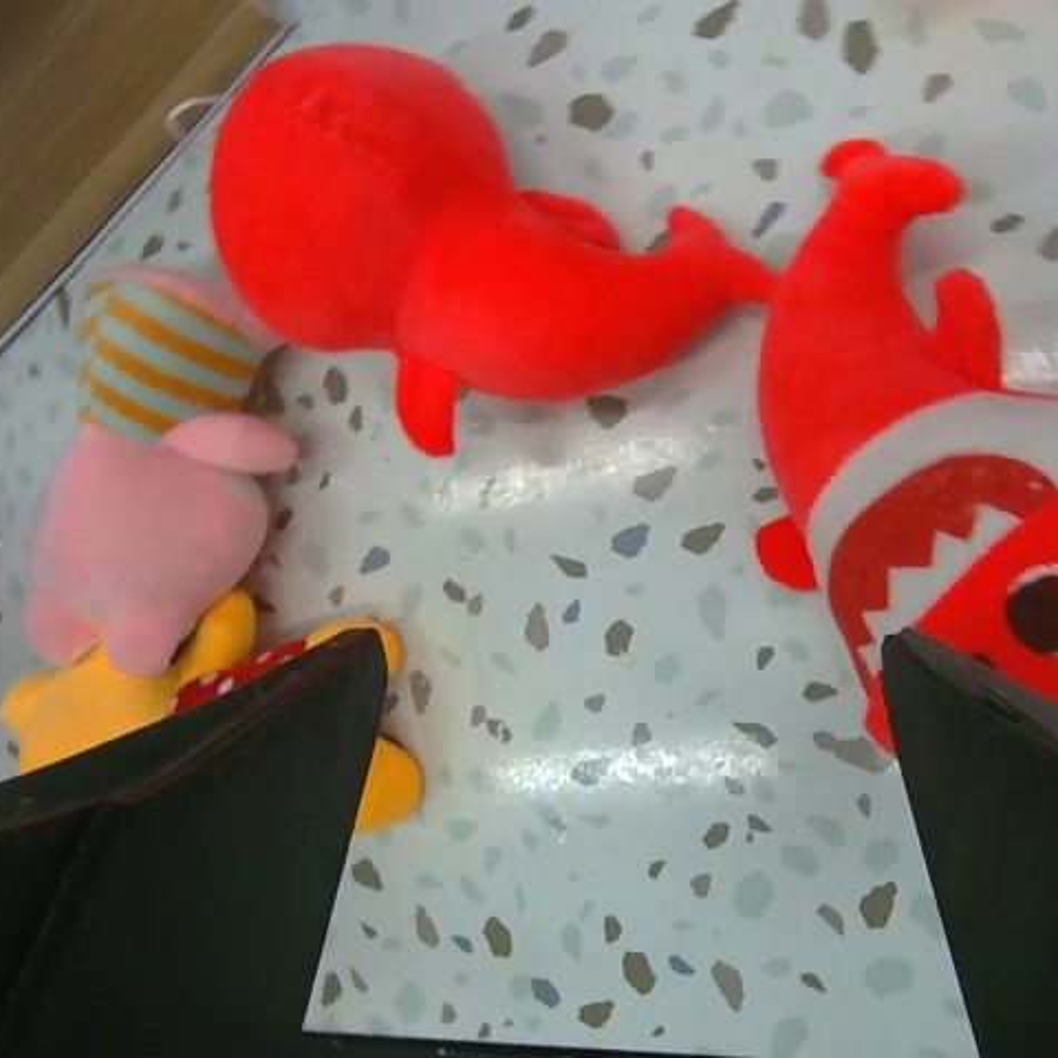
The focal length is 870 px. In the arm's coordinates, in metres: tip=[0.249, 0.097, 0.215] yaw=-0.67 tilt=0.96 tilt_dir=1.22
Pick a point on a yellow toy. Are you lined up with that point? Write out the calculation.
Yellow toy: at (78, 706)
Spot straight below the gripper: (850, 598)
Offset right in the picture ≈ -0.336 m
Offset up in the picture ≈ -0.053 m
Picture right, in the arm's axes = (cos(yaw), sin(yaw)) = (cos(-0.67), sin(-0.67)) = (0.784, -0.621)
Picture up, in the arm's axes = (-sin(yaw), cos(yaw)) = (0.621, 0.784)
Move = offset right * picture right + offset up * picture up = -0.336 * (0.784, -0.621) + (-0.053) * (0.621, 0.784) = (-0.296, 0.167) m
Target = tip + move = (0.249, 0.097) + (-0.296, 0.167) = (-0.047, 0.264) m
Distance to move = sqrt((-0.296)^2 + 0.167^2) = 0.340 m
Lined up (within 0.02 m)? 0.340 >= 0.02, so no
